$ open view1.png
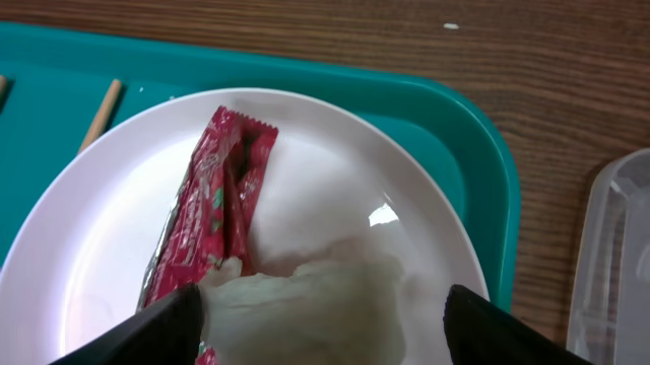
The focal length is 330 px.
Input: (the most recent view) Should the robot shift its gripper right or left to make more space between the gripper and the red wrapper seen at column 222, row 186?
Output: right
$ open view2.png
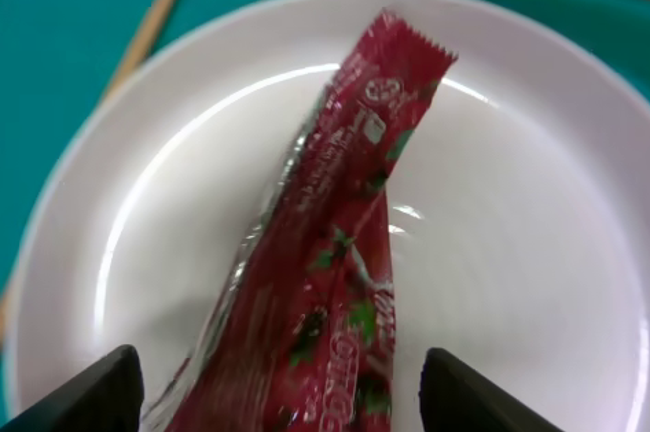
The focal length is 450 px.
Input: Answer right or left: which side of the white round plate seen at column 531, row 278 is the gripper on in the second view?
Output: left
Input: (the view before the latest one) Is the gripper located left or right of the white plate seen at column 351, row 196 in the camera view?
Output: left
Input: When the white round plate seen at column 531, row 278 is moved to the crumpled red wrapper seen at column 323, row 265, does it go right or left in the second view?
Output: left
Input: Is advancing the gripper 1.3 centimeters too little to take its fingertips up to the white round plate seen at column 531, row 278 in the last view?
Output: yes
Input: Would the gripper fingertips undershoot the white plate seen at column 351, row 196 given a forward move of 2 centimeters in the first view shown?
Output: yes
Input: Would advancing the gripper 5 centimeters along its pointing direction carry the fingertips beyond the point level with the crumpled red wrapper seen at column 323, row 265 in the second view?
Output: yes
